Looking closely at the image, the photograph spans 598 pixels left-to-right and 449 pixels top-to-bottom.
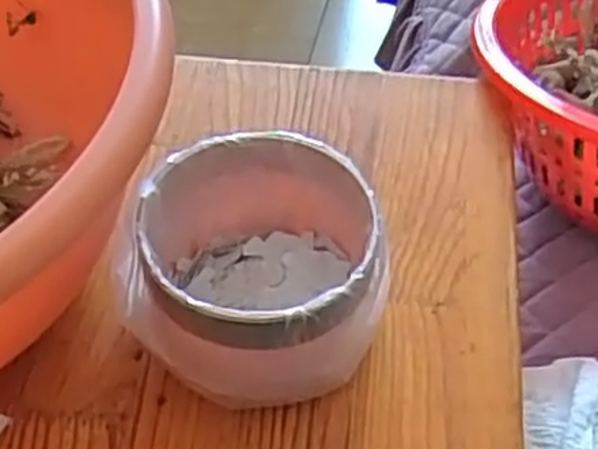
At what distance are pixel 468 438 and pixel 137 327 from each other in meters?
0.172

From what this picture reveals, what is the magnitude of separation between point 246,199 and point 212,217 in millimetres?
21

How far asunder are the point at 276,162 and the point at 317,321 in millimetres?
108

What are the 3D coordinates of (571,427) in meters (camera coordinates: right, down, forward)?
(0.142, 0.107, 0.471)

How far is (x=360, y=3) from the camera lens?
1.592m

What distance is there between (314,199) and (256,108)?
134 mm

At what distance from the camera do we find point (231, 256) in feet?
1.611

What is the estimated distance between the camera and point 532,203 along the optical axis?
68.0 centimetres

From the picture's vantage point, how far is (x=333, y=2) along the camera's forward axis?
1.584 metres

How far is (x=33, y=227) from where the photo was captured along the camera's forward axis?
331mm

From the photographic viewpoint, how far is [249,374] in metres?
0.415

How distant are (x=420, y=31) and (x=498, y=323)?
43.5 cm

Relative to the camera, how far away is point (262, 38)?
155.5 centimetres

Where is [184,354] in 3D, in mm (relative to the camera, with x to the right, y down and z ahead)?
(-55, 62, 421)

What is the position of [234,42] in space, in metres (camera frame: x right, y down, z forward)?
(-0.114, -0.311, 1.549)

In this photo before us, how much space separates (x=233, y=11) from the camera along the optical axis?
1.533m

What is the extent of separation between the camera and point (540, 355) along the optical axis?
23.61 inches
